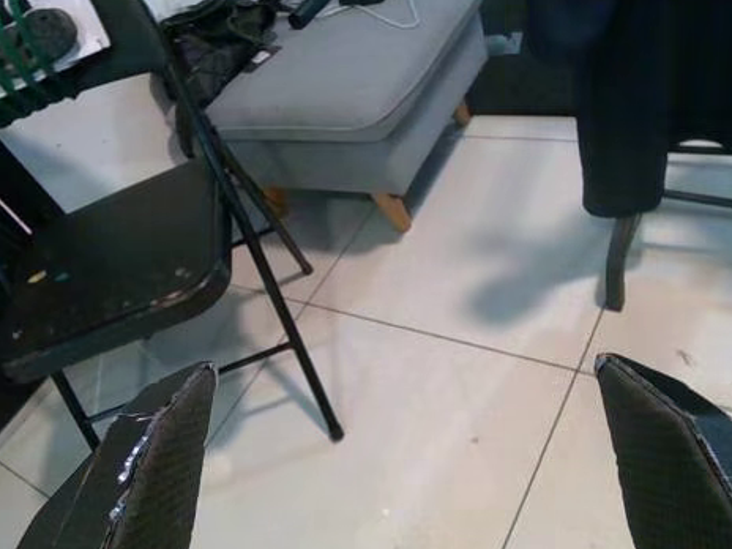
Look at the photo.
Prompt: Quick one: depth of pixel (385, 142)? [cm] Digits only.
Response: 102.8

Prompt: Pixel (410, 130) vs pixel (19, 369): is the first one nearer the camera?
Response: No.

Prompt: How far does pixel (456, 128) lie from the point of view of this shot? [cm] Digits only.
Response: 139.2

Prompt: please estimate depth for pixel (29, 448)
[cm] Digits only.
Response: 114.0

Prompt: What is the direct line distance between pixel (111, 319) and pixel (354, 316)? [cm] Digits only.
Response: 46.0

